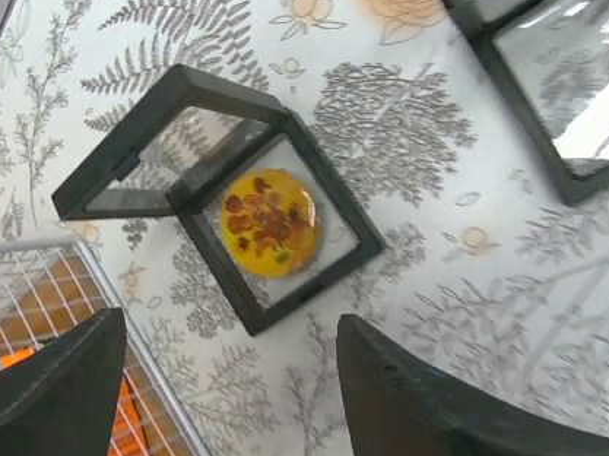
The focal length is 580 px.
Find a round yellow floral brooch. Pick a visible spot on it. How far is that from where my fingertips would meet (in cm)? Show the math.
Where the fingertips would meet: at (228, 324), depth ≈ 14.9 cm
Round yellow floral brooch: at (269, 219), depth ≈ 22.9 cm
Ahead = object depth − fingertip depth = 22.9 − 14.9 = 8.0 cm
Right of the fingertips ≈ 1.6 cm
Down from the fingertips ≈ -3.2 cm
Total distance = √(ahead² + right² + down²) = √(8.0² + 1.6² + (-3.2)²) = 8.8 cm
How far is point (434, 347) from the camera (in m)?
0.22
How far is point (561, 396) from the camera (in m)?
0.20
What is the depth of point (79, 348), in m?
0.11
